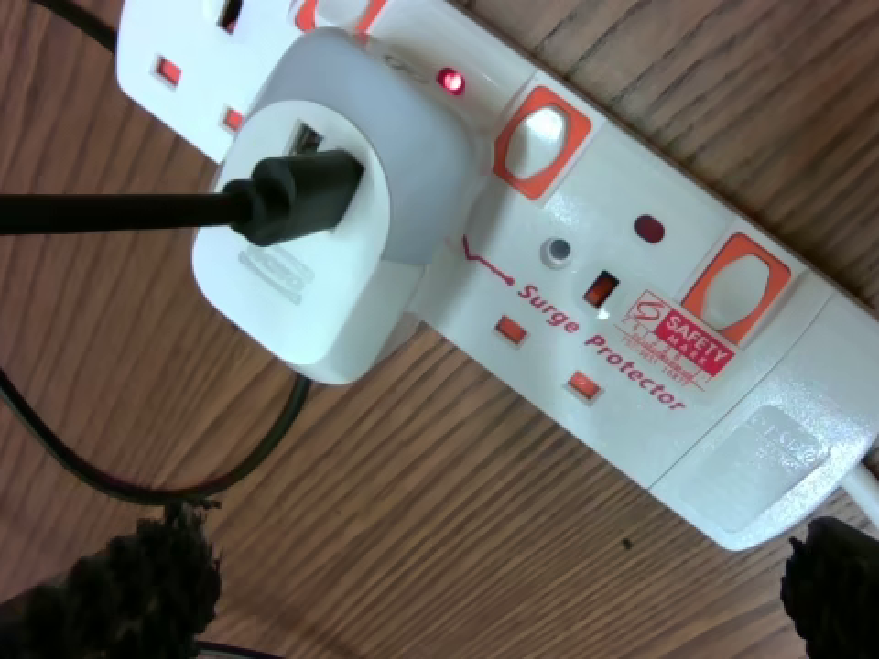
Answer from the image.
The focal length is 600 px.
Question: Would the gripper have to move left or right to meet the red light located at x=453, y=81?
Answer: Looks like left.

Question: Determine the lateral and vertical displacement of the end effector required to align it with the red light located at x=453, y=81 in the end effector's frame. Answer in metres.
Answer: Shift 0.014 metres to the left and 0.066 metres up.

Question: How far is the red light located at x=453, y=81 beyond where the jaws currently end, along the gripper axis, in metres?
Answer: Still 0.070 metres.

